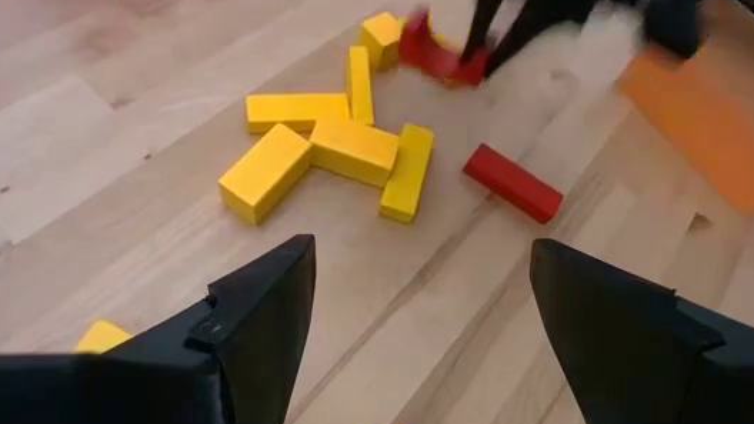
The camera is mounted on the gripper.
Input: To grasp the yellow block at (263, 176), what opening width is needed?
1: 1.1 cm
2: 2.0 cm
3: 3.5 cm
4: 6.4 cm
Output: 3
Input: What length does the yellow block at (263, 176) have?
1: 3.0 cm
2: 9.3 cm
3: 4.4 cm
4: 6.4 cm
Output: 4
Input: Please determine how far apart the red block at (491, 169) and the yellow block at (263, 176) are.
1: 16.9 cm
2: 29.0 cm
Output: 1
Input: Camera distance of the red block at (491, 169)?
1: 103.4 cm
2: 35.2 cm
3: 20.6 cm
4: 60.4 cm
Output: 2
